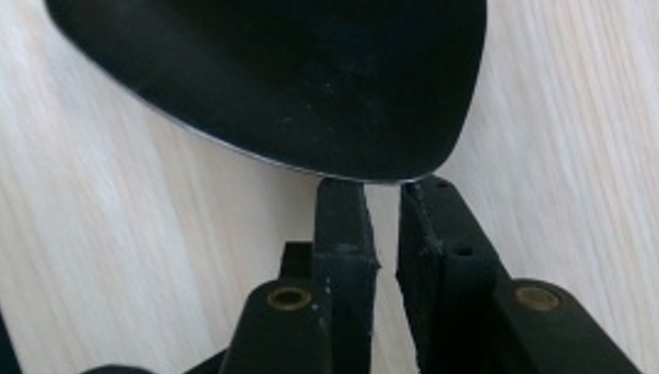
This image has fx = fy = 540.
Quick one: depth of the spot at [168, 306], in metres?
0.116 m
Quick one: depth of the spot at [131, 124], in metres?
0.112 m
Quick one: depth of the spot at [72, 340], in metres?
0.114 m
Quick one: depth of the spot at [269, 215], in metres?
0.118 m
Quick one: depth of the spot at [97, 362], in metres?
0.115 m
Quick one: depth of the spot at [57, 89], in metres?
0.111 m
